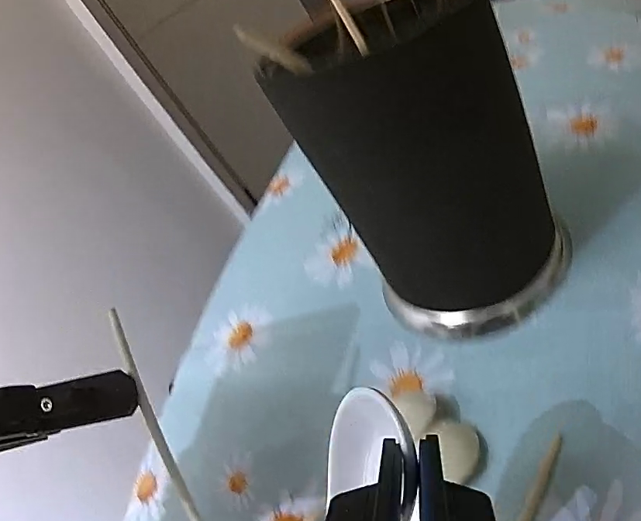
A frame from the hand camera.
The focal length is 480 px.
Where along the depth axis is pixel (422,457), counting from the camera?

10.3cm

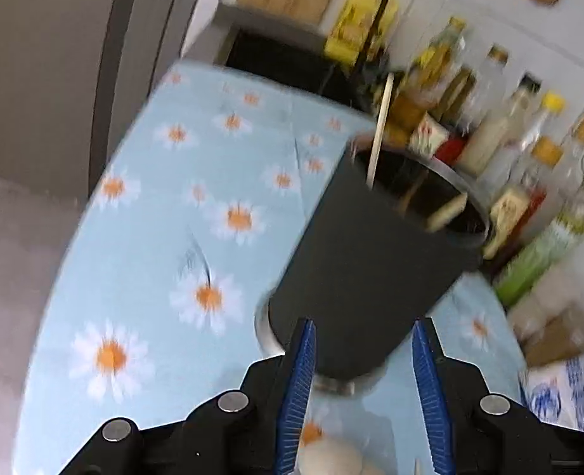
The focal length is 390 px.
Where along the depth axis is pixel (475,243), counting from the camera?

19.7cm

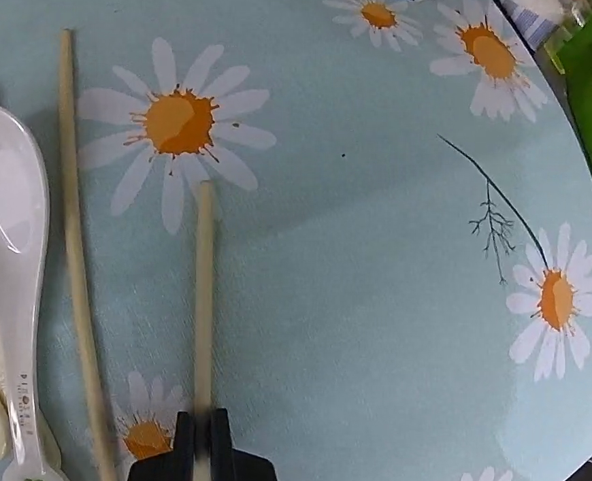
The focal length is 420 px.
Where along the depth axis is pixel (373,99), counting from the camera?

14.3cm

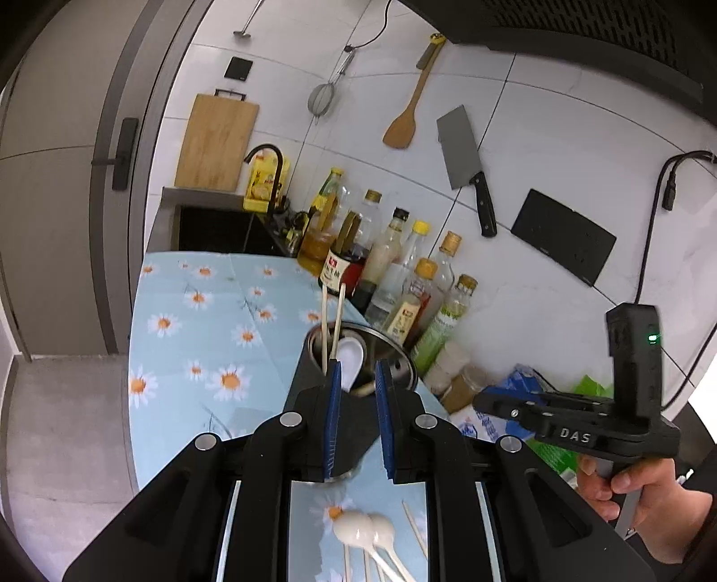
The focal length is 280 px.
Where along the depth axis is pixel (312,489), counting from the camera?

25.6cm

